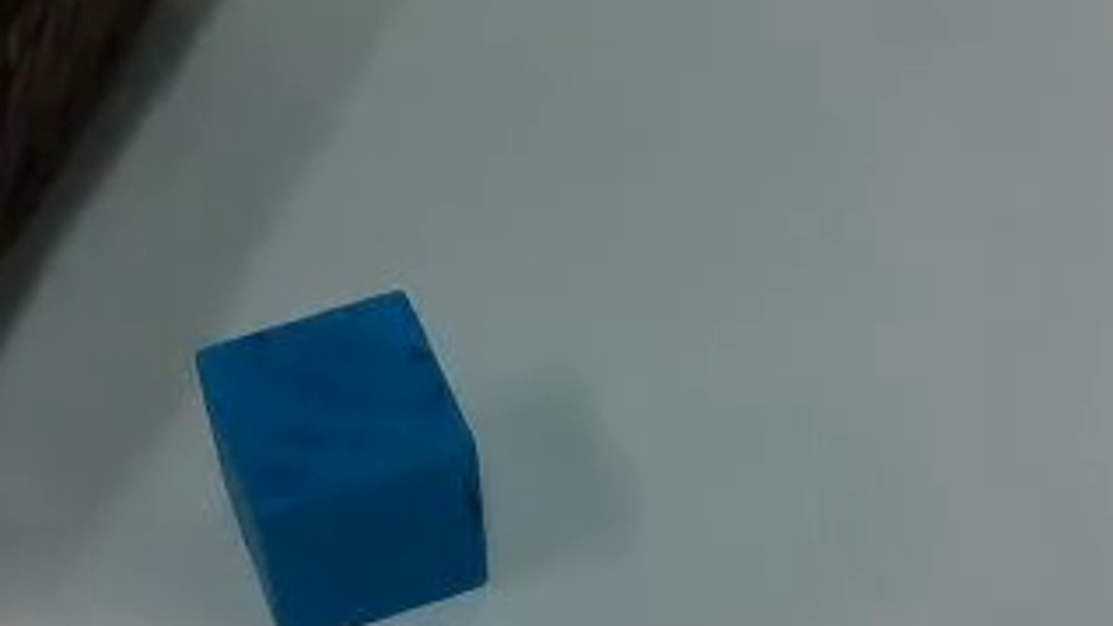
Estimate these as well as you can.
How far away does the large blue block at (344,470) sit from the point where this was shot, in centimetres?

~44.0 centimetres

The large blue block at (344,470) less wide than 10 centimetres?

Yes

